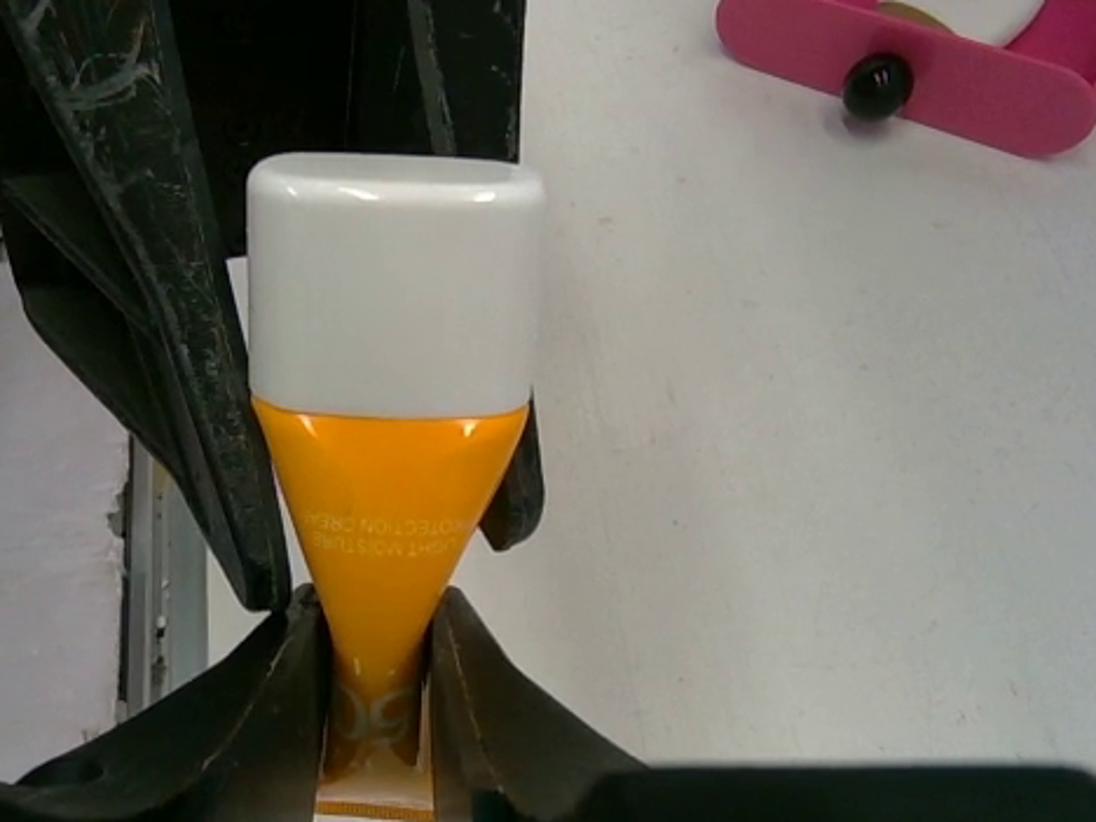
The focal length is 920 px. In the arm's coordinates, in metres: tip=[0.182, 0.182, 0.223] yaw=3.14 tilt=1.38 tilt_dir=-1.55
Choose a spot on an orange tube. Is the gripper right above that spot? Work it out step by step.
Orange tube: pixel (382, 495)
Spot straight below the gripper: (378, 610)
Offset right in the picture ≈ 0.006 m
Offset up in the picture ≈ -0.001 m
Picture right, in the arm's axes = (cos(yaw), sin(yaw)) = (cos(3.14), sin(3.14)) = (-1.000, 0.002)
Picture up, in the arm's axes = (-sin(yaw), cos(yaw)) = (-0.002, -1.000)
Move = offset right × picture right + offset up × picture up = 0.006 × (-1.000, 0.002) + (-0.001) × (-0.002, -1.000) = (-0.006, 0.001) m
New position = tip + move = (0.182, 0.182) + (-0.006, 0.001) = (0.176, 0.183) m
Distance to move = √((-0.006)² + 0.001²) = 0.006 m
Lined up (within 0.02 m)? 0.006 < 0.02, so yes
